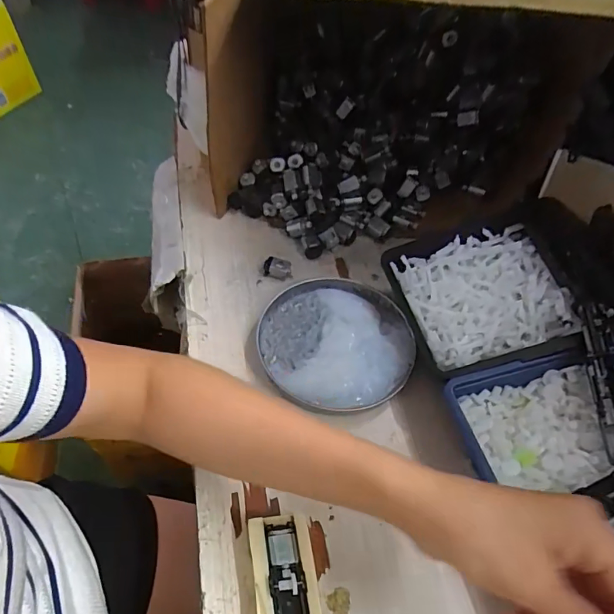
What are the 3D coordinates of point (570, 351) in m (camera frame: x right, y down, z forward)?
(0.204, 0.039, 0.371)

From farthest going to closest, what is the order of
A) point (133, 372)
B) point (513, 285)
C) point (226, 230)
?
point (226, 230) > point (513, 285) > point (133, 372)

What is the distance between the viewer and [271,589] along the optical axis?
0.28m

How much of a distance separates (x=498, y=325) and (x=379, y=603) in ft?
0.81

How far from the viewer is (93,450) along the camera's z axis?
465 millimetres

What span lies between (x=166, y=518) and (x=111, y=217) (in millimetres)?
1324

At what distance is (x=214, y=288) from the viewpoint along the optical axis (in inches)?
18.49

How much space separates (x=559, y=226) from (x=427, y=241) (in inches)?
4.40

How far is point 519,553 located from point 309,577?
159mm

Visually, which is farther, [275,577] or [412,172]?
[412,172]

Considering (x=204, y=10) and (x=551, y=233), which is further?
(x=551, y=233)

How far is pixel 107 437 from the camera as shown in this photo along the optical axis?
28.1 centimetres

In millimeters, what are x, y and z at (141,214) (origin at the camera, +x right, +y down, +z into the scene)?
(-554, -293, 1478)

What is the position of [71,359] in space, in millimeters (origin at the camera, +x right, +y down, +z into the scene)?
(-137, 31, 243)

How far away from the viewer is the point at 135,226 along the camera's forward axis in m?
1.47

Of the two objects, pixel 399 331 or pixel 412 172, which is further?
pixel 412 172

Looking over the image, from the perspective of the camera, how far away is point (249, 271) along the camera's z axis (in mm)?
490

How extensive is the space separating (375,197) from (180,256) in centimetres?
22.7

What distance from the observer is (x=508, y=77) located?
1.821ft

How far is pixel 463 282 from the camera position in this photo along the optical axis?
42.8 cm

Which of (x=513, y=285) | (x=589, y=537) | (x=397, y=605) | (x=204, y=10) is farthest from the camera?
(x=513, y=285)

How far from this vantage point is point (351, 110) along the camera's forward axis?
607 millimetres
